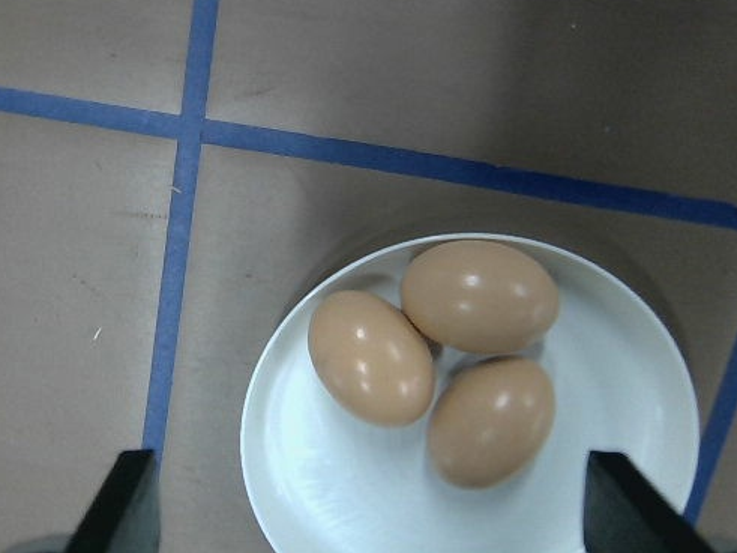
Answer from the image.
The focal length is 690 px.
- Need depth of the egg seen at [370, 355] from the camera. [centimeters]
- approximately 25.3 cm
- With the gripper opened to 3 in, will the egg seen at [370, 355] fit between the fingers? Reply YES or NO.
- YES
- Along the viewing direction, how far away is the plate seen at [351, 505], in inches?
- approximately 12.2 in
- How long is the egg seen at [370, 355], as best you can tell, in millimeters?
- approximately 56 mm
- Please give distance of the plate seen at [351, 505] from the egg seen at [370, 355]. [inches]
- approximately 3.7 in
